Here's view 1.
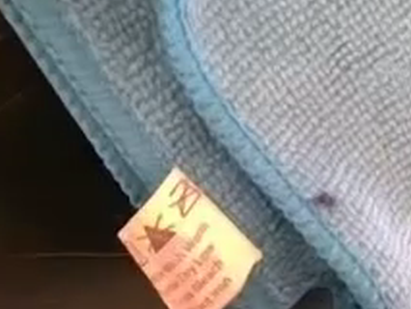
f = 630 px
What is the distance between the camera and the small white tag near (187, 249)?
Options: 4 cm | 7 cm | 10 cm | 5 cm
10 cm
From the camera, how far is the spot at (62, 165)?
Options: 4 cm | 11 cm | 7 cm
11 cm
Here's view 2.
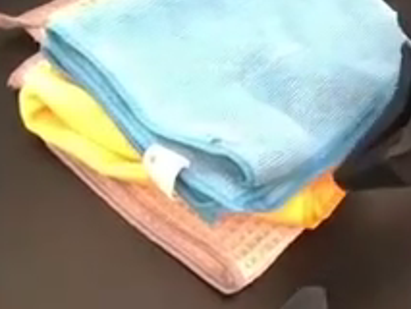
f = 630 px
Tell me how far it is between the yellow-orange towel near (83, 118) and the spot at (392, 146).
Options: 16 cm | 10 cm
16 cm
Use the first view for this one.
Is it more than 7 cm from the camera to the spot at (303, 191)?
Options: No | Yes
Yes
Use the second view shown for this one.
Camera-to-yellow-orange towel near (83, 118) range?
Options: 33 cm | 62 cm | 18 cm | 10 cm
33 cm
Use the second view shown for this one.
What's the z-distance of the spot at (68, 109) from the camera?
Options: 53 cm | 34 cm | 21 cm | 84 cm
34 cm
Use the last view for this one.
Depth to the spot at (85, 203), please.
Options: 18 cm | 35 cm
35 cm
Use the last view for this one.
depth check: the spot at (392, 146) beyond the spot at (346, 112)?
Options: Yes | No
No
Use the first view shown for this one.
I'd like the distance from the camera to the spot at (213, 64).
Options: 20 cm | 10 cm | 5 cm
10 cm
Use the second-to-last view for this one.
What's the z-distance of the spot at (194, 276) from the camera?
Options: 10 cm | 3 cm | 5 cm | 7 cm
10 cm
